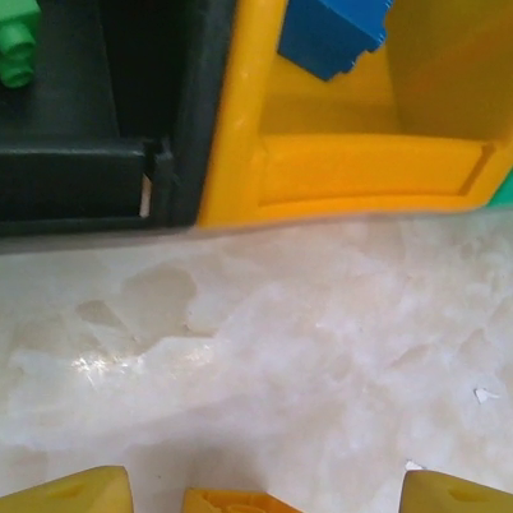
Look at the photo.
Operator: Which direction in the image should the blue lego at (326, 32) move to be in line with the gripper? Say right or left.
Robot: left
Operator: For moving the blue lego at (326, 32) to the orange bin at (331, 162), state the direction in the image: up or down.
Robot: down
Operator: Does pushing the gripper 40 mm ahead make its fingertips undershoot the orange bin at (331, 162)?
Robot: yes
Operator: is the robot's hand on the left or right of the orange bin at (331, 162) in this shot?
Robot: left
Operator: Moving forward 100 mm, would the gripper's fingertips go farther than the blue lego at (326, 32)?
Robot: no
